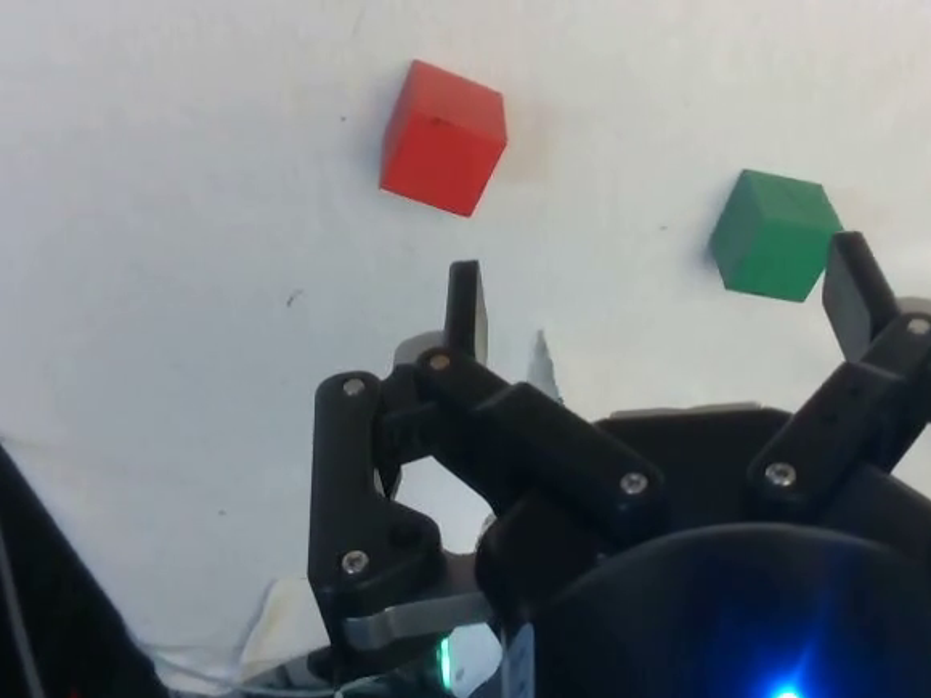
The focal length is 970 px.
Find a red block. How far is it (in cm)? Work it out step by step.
Position in the image: (443, 145)
Opposite edges: (421, 201), (468, 80)
Size in pixels = √((468 - 421)² + (201 - 80)²) = 130 px
Real size ≈ 6.6 cm
Distance from the camera = focal length · real size / size in pixels = 970 · 6.6 / 130 = 49.2 cm
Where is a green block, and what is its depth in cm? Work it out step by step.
Position in the image: (776, 228)
Opposite edges: (750, 293), (799, 180)
Size in pixels = √((799 - 750)² + (293 - 180)²) = 123 px
Real size ≈ 7.0 cm
Distance from the camera = focal length · real size / size in pixels = 970 · 7.0 / 123 = 55.2 cm
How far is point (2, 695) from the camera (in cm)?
102.0
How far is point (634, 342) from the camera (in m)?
0.63
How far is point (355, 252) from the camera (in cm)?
56.9
